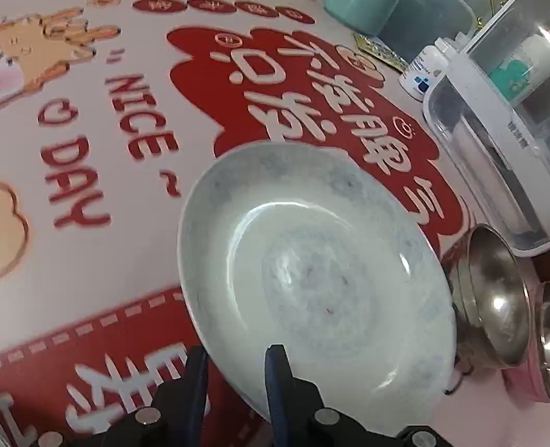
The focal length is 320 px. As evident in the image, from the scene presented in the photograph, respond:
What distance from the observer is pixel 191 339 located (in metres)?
0.15

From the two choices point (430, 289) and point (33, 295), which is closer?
point (33, 295)

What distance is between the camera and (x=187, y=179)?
193mm

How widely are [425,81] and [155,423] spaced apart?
47.8 centimetres

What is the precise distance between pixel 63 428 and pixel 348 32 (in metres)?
0.59

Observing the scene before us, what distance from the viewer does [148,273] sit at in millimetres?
155

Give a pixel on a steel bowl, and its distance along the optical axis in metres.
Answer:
[495,307], 0.220 metres

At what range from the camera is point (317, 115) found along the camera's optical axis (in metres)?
0.28

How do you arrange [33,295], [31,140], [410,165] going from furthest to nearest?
[410,165], [31,140], [33,295]

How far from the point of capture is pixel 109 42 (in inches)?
9.29

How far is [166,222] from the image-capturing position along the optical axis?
0.568ft

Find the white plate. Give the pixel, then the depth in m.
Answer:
(317,281), 0.180 m

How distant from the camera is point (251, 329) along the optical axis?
14.7 centimetres

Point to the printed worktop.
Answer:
(25, 140)

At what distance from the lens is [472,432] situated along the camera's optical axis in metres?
0.19

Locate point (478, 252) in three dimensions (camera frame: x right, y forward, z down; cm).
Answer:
(15.8, 21.2, 1.5)

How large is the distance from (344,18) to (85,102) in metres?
0.46

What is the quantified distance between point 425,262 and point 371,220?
47 mm

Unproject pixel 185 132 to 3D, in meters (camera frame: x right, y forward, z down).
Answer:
(-0.060, 0.212, -0.065)

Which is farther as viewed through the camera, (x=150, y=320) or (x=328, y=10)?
(x=328, y=10)
